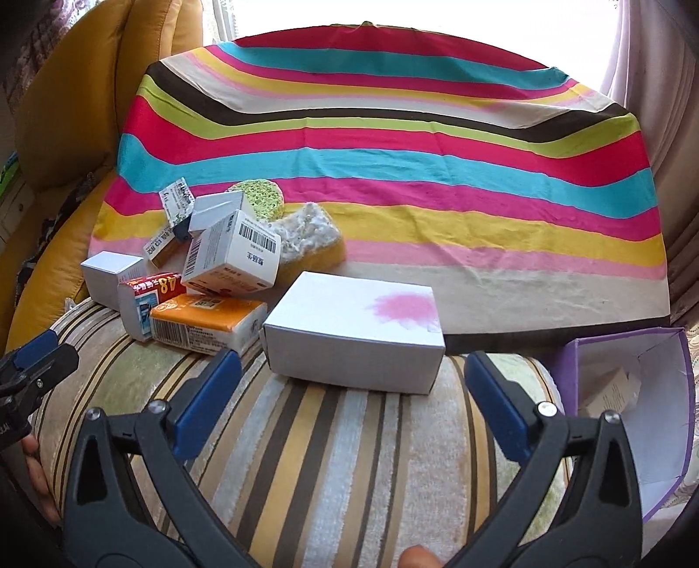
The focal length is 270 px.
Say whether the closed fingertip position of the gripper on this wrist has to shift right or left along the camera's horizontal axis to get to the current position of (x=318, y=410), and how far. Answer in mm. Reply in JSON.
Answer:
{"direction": "left", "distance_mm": 19}

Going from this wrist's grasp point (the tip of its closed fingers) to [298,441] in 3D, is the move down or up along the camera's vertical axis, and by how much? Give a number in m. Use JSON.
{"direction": "down", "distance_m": 0.041}

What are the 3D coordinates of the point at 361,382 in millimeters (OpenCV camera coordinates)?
(4, 55, 127)

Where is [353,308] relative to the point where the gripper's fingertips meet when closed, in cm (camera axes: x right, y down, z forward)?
(-0.1, -1.7, 1.2)

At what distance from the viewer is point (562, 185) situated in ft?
0.95

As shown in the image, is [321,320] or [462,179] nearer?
[321,320]

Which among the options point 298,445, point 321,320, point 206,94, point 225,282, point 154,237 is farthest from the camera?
point 206,94

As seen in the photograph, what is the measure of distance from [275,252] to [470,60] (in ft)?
1.99

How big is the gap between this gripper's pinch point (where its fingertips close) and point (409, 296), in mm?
47

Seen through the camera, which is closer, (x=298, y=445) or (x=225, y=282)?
(x=298, y=445)

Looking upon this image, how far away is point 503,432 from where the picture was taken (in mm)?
66

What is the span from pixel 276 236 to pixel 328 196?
100mm

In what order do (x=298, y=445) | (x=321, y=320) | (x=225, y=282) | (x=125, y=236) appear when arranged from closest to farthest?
(x=298, y=445)
(x=321, y=320)
(x=225, y=282)
(x=125, y=236)

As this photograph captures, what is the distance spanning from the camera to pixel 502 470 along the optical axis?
8.4cm

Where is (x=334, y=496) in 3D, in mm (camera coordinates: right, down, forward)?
(-8, 91, 81)

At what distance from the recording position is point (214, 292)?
0.18 metres

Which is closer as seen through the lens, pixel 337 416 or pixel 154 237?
pixel 337 416

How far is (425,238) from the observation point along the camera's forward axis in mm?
230

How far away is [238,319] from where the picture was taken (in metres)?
0.15

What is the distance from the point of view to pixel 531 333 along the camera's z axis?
7.07 inches

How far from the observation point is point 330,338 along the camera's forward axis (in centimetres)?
11.9

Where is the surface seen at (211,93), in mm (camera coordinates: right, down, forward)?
(-260, -327, 361)

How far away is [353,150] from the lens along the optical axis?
1.022 ft

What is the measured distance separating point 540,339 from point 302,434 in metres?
0.19

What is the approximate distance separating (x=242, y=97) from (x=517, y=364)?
0.58 m

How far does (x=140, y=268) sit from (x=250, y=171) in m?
0.18

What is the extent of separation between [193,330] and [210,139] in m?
0.37
